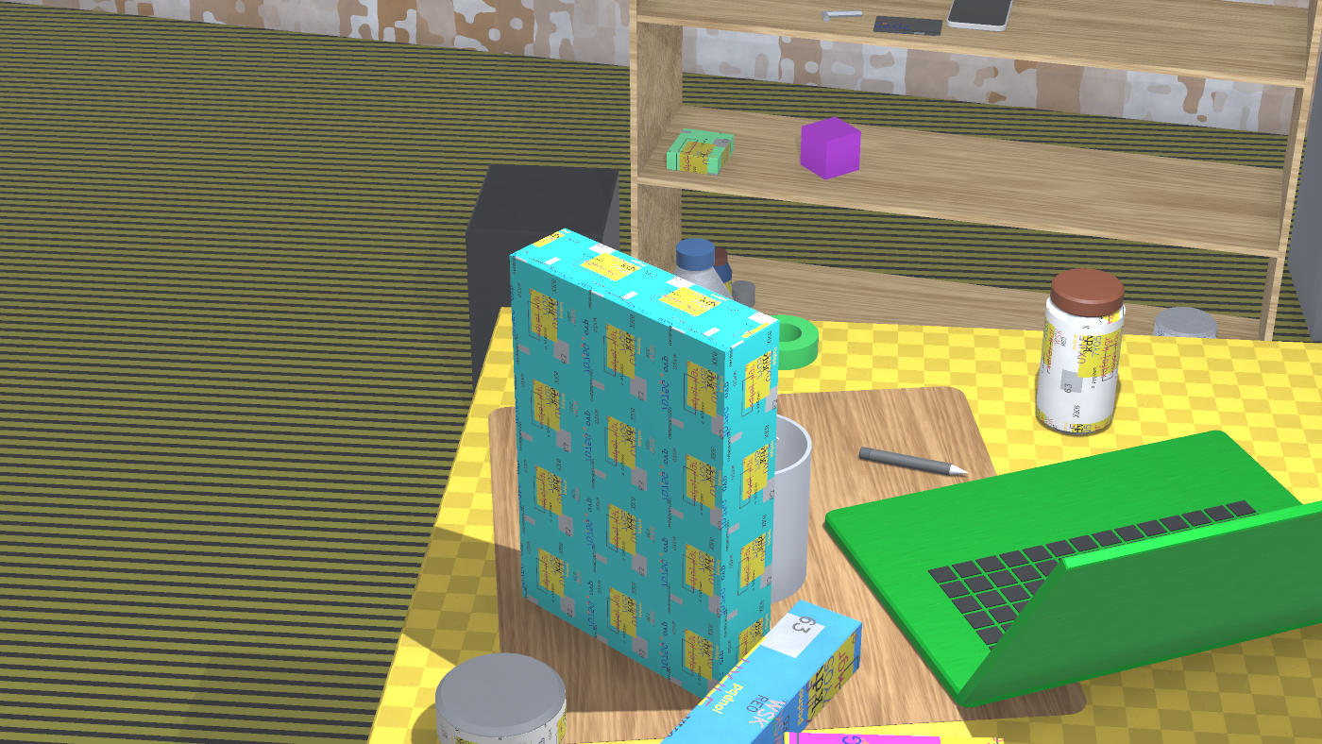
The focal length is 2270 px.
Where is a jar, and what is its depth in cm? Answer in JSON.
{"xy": [1080, 351], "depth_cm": 176.5}
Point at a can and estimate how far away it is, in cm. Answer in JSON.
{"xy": [500, 701], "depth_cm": 146.6}
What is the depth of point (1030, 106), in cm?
443.3
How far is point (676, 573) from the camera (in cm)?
148.9
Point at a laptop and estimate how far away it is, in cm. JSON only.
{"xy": [1098, 600], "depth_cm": 139.7}
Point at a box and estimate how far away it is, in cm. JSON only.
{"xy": [644, 456], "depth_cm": 146.5}
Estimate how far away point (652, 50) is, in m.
3.07
